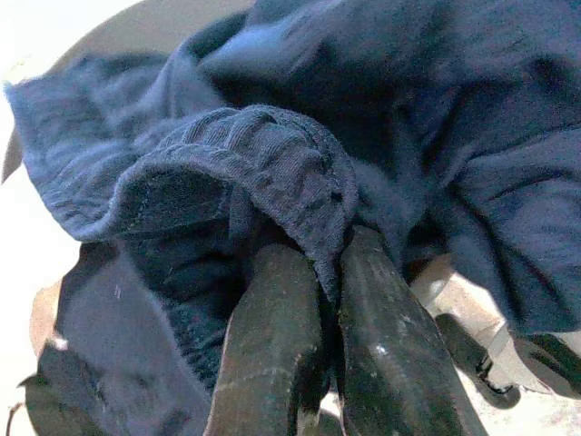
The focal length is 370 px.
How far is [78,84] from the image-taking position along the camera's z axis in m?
0.155

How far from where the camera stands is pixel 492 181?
0.341ft

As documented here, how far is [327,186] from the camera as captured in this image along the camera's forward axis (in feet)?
0.247

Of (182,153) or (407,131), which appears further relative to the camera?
(407,131)

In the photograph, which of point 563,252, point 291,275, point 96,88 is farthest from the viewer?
point 96,88

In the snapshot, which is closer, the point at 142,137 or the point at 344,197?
the point at 344,197

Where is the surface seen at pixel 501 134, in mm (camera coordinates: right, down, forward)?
(58, -22, 100)

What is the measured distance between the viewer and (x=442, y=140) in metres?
0.110

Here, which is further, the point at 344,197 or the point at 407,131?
the point at 407,131

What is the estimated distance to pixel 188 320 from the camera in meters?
0.103

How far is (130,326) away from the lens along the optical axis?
0.396ft

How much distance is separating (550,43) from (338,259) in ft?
0.226

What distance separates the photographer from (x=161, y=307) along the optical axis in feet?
0.335

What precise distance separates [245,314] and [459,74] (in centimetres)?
7.9

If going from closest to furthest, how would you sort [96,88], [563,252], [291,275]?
[291,275] < [563,252] < [96,88]

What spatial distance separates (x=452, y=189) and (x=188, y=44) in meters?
0.101

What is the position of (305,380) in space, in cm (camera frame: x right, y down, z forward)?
(0.2, 2.4, 5.3)

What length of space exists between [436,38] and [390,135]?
2.9 cm

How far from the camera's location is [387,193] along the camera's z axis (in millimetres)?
103

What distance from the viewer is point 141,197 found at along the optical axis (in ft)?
0.269

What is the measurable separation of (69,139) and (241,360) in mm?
120

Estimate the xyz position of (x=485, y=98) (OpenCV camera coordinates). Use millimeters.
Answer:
(51, -31, 97)
